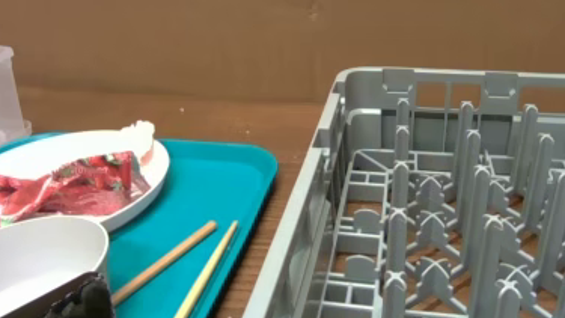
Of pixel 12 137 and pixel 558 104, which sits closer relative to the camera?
pixel 558 104

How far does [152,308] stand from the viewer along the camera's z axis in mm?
350

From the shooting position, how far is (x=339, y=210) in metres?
0.40

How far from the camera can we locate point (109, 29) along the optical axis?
2.217 ft

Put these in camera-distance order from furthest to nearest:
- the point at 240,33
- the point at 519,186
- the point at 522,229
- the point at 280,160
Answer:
the point at 240,33
the point at 280,160
the point at 519,186
the point at 522,229

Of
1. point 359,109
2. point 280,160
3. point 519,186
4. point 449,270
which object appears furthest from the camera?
point 280,160

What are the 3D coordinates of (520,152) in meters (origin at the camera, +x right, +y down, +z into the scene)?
(0.208, -0.005, 0.406)

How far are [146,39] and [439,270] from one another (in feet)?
1.66

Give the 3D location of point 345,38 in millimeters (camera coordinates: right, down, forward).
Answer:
(78, -148, 586)

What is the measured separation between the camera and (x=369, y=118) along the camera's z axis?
0.47 metres

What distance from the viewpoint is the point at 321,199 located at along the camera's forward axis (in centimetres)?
33.7

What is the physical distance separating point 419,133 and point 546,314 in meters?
0.21

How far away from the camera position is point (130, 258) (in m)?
0.40

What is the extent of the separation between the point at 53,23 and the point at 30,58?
0.246ft

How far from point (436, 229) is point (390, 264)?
9.1 cm

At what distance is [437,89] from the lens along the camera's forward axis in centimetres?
45.6

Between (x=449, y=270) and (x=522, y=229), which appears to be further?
(x=522, y=229)

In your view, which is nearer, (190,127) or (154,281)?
(154,281)

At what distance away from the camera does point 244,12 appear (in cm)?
60.7

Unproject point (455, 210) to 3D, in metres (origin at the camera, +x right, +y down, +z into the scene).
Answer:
(0.140, 0.041, 0.384)

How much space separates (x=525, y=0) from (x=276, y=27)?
0.967 ft

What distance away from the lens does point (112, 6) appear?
2.155 ft

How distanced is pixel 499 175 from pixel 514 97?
7.7 cm
